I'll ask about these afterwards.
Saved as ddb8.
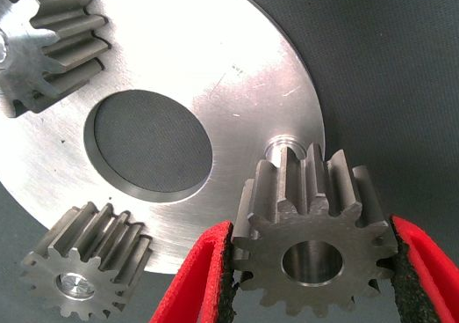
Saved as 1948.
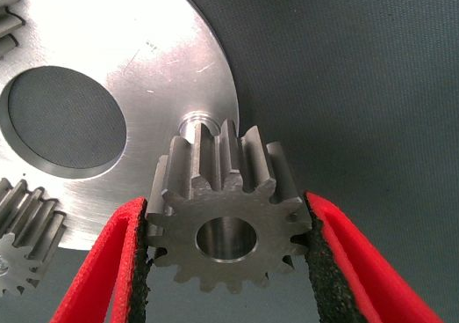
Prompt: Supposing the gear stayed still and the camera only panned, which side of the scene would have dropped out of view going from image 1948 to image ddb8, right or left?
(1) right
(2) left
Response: (1) right

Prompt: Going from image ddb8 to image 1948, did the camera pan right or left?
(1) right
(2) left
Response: (1) right

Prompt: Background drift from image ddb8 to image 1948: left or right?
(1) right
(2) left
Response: (2) left

